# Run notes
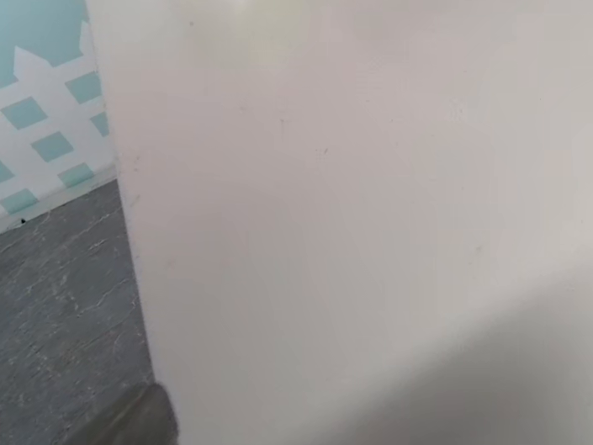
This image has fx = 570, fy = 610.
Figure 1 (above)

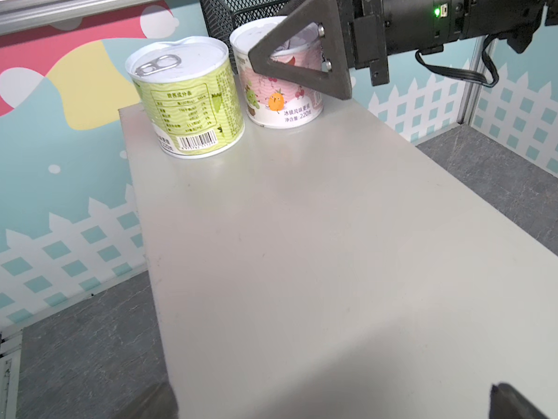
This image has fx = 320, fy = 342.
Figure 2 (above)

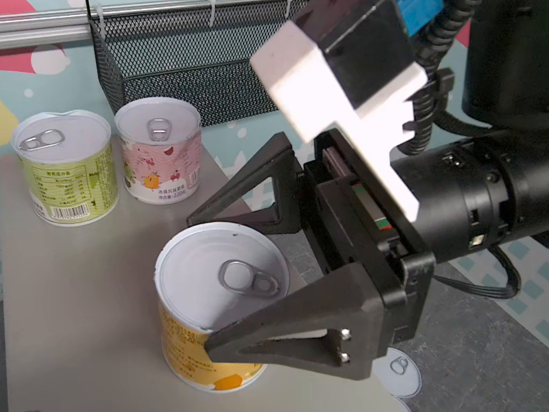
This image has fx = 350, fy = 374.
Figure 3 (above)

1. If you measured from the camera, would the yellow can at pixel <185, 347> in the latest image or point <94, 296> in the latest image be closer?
Closer: the yellow can at pixel <185, 347> in the latest image
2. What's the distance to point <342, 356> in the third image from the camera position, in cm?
Maybe 16.6 centimeters.
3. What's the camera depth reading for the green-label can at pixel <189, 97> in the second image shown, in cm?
Roughly 24.4 centimeters.
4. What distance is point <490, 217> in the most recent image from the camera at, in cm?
Approximately 18.7 centimeters.
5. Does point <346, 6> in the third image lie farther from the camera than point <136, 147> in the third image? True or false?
false
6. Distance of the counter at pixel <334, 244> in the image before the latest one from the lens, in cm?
19.2 centimeters.
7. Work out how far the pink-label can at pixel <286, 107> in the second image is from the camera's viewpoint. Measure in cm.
Somewhere near 27.7 centimeters.
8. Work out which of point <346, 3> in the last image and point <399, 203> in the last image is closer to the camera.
It looks like point <346, 3> in the last image is nearer.
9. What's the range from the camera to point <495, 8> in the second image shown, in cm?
Estimated at 20.0 centimeters.
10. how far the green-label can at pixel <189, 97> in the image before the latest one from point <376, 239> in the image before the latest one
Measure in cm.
They're about 16.4 centimeters apart.
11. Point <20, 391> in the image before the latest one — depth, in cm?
Maybe 55.4 centimeters.
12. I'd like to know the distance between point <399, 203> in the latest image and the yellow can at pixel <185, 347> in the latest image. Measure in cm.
About 12.5 centimeters, straight-line.
